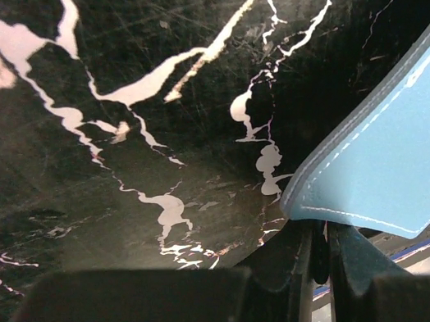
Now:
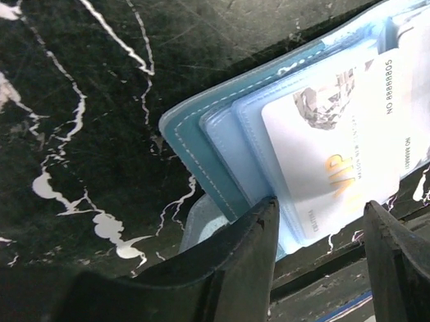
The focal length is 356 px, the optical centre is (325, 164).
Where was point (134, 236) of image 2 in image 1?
[284, 172]
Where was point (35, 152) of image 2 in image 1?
[253, 64]
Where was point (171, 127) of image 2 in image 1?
moved
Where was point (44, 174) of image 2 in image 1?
[247, 93]
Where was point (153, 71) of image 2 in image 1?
out of view
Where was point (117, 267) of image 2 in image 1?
[252, 203]
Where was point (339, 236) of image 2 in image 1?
hidden
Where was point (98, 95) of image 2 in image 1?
[342, 4]
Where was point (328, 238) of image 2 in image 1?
hidden
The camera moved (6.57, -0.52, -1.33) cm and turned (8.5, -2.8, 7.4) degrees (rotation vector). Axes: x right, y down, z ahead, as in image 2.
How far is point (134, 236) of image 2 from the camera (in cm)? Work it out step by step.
Same point in image 1: (284, 172)
Lens distortion: small
Without the rotation = (284, 172) rotated by (-8.5, 2.8, -7.4) degrees = (306, 229)
Shift in x = 306 - 134 = 172 px
Pixels from centre = 306 - 325 = -19 px
Depth = (focal length * move right - pixels from centre * move ahead) / shift = (356 * 6.57 - (-19) * (-1.33)) / 172 = (2338.92 - 25.27) / 172 = 2313.65 / 172 = 13.5 cm
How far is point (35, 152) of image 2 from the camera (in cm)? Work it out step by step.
Same point in image 1: (253, 64)
Lens distortion: too large to triangulate
Estimated depth ~ 9.7 cm
